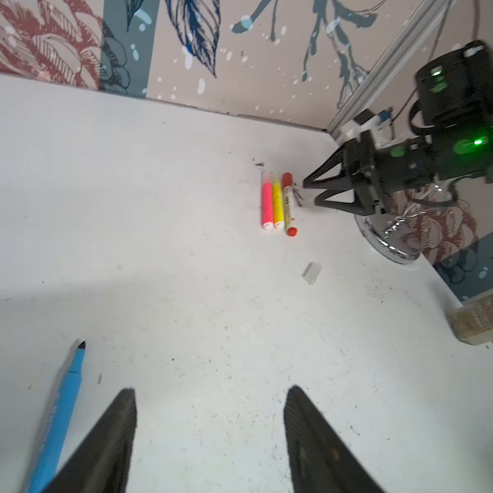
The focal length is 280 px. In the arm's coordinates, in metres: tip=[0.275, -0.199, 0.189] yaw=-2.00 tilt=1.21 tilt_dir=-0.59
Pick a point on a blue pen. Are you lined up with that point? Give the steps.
Blue pen: pixel (58, 420)
Spot straight below the gripper: (121, 453)
Offset right in the picture ~ -0.050 m
Offset up in the picture ~ 0.017 m
Picture right, in the arm's axes = (cos(yaw), sin(yaw)) = (cos(-2.00), sin(-2.00)) = (-0.416, -0.909)
Picture up, in the arm's axes = (-sin(yaw), cos(yaw)) = (0.909, -0.416)
Move = offset right * picture right + offset up * picture up = -0.050 * (-0.416, -0.909) + 0.017 * (0.909, -0.416) = (0.036, 0.038) m
Target = tip + move = (0.275, -0.199) + (0.036, 0.038) = (0.311, -0.161) m
Distance to move = sqrt(0.036**2 + 0.038**2) = 0.052 m
Lined up (within 0.02 m)? 0.052 >= 0.02, so no
